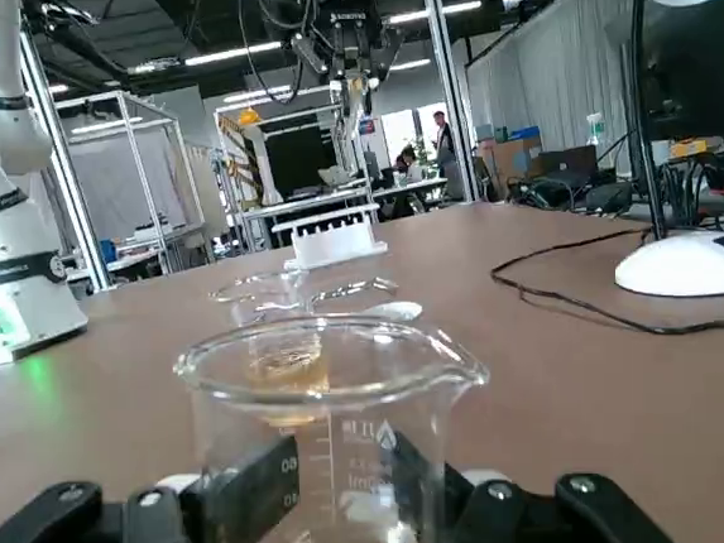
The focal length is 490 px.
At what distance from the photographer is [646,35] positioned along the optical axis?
3.476 ft

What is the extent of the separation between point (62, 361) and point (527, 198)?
40.02 inches

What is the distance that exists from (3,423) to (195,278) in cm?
76.3

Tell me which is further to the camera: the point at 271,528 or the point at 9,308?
the point at 9,308

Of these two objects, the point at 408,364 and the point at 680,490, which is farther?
the point at 680,490

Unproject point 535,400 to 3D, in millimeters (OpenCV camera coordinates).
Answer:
(111, 83, 312)

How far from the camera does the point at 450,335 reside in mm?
458

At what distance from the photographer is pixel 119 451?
37.6 centimetres

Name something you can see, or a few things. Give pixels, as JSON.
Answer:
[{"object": "small beaker", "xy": [332, 387]}]

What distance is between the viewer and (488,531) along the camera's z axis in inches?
4.09

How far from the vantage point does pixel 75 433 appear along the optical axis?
429 millimetres

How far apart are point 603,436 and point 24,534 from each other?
25.7 centimetres

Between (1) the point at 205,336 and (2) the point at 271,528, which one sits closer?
(2) the point at 271,528

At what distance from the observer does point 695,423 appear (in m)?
0.253

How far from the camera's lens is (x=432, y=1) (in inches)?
55.03

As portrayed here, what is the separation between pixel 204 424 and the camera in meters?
0.124

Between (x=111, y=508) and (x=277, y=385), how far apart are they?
0.183ft

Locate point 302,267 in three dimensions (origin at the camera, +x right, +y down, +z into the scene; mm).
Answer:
(-121, -9, 1005)
